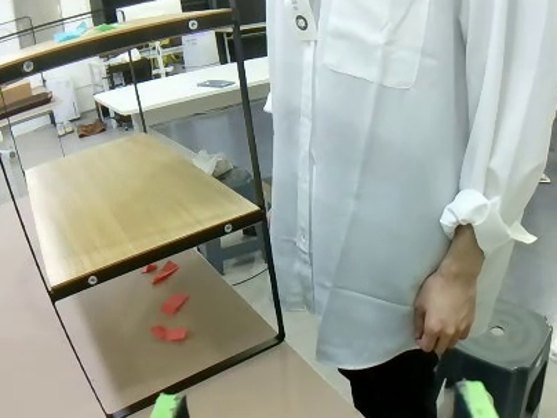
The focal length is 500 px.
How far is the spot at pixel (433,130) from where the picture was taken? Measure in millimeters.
543 mm.

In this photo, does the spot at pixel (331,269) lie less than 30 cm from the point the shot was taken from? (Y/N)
N.

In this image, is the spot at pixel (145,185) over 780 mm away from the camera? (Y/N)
N.

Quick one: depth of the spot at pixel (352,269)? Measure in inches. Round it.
26 in.

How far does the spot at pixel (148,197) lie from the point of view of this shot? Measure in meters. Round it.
0.52 m.

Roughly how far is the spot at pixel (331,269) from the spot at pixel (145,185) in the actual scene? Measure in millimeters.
283 mm.

